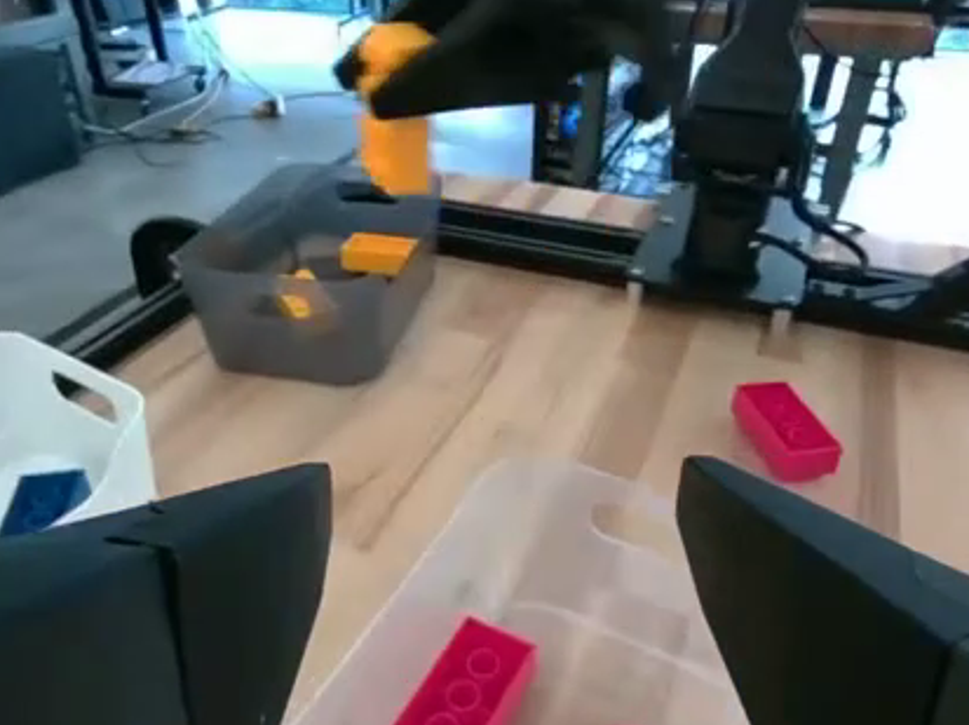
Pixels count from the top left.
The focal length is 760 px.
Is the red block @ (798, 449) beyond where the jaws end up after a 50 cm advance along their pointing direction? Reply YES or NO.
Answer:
NO
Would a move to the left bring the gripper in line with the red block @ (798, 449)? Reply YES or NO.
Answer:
NO
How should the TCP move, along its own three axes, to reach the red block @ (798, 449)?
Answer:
19.0 cm right, 13.3 cm down and 28.1 cm forward
